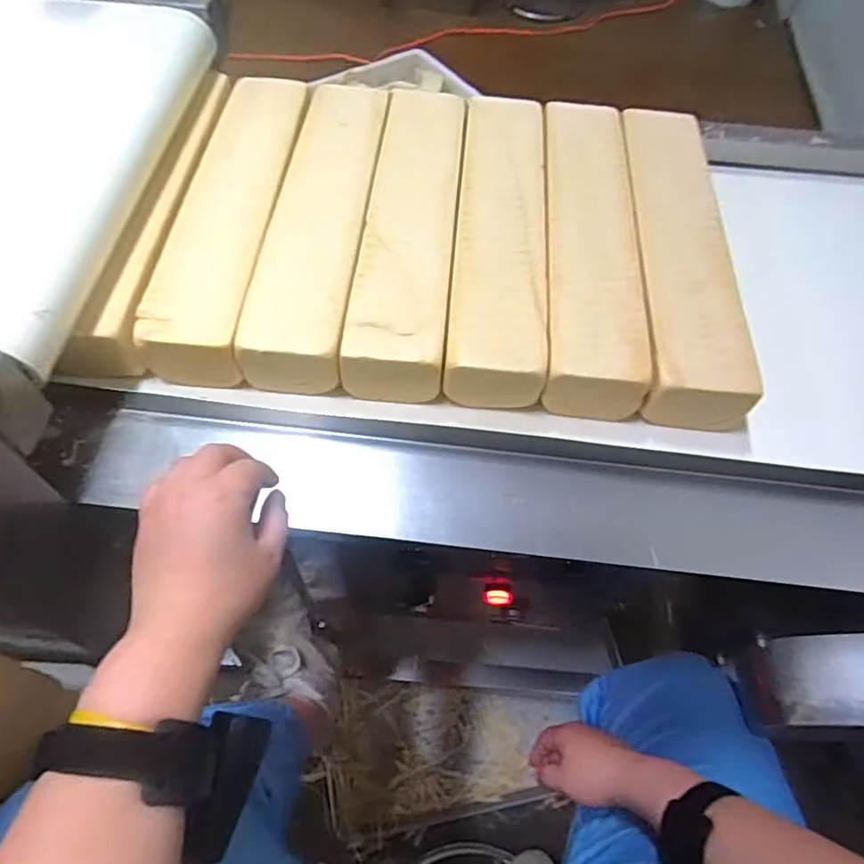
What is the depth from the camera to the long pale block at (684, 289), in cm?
53.8
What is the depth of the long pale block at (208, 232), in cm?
53.6
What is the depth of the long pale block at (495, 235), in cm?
54.0
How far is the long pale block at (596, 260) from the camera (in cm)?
53.5
